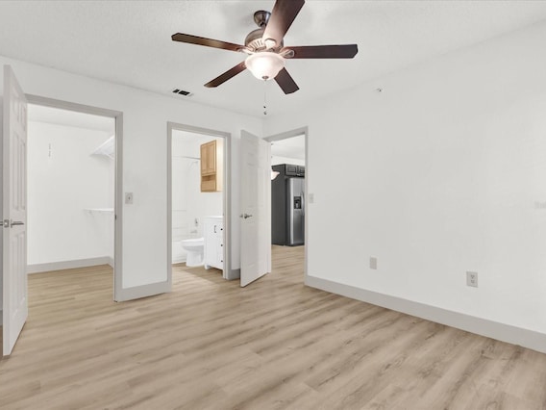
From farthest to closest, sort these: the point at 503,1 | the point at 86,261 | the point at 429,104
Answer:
the point at 86,261 → the point at 429,104 → the point at 503,1

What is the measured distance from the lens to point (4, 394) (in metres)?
1.64

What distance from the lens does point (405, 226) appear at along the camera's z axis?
3058 mm

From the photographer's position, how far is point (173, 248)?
5452mm

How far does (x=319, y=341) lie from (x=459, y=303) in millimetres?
1302

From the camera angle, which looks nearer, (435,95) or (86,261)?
(435,95)

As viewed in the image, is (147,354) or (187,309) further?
(187,309)

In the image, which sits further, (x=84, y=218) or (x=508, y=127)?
(x=84, y=218)

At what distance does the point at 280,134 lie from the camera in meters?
4.45

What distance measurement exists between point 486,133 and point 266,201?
281 cm

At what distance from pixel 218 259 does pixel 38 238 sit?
2.86 m

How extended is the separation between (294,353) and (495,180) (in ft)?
6.85

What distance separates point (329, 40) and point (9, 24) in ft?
8.00

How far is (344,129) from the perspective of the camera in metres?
3.61

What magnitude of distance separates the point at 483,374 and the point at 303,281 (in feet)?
8.00

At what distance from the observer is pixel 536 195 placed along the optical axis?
7.60 feet

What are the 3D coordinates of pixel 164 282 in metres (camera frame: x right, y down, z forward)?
(-1.30, 0.93, 3.61)

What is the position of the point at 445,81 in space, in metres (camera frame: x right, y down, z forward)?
(1.55, -1.11, 2.78)

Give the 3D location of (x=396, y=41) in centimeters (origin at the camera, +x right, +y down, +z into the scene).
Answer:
(102, -134, 254)

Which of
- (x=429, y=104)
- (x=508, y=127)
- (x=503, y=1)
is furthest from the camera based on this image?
(x=429, y=104)

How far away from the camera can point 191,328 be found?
2.57 meters

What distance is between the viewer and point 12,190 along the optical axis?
219 centimetres

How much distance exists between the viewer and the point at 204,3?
2005 millimetres
